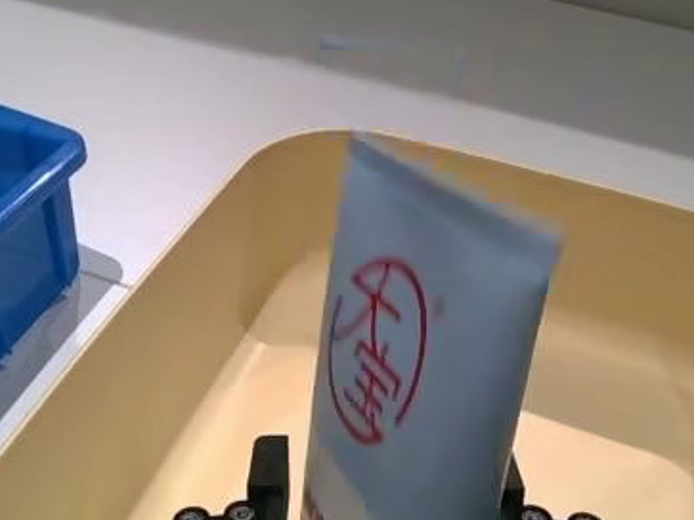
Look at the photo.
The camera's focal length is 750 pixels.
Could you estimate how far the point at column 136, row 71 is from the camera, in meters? 0.525
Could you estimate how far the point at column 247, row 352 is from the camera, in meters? 0.303
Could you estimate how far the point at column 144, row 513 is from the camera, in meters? 0.236
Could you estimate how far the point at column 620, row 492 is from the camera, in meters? 0.299
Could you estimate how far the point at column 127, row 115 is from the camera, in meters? 0.487
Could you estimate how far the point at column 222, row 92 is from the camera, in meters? 0.515
